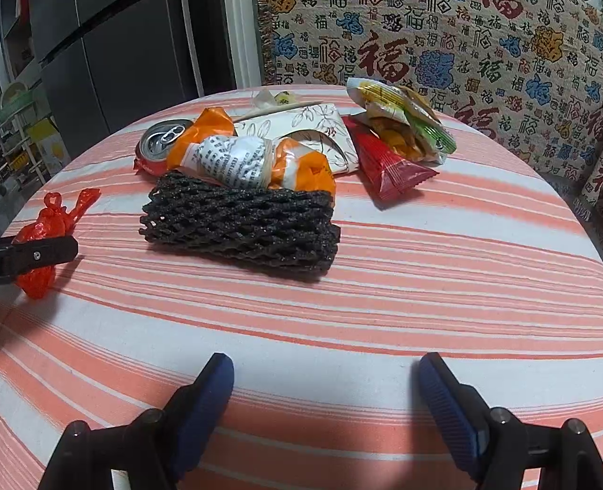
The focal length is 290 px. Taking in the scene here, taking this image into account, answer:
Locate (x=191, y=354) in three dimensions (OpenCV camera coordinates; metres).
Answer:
(-0.046, 0.043, 0.107)

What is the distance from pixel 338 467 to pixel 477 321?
3.33 inches

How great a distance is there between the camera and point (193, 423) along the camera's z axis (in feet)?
0.23

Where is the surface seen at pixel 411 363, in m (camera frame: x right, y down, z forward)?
(0.042, 0.045, 0.099)

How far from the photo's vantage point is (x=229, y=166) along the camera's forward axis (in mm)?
140

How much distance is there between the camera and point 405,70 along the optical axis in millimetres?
532

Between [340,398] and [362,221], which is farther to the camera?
[362,221]

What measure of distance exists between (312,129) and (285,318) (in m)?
0.14

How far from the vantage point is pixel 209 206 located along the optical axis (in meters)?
0.14

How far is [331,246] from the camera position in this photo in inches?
5.24

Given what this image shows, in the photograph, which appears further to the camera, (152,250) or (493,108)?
(493,108)

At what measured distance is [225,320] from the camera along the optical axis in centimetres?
11.7

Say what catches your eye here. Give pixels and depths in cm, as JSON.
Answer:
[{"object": "red packet", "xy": [388, 164], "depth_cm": 18.2}, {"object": "yellow-green packet", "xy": [400, 114], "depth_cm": 18.0}]

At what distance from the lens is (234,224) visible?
0.13 meters

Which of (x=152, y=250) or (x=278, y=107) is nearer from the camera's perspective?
(x=152, y=250)

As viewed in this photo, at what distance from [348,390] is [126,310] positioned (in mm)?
108

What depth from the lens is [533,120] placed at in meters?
0.50

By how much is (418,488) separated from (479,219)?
15.3 cm
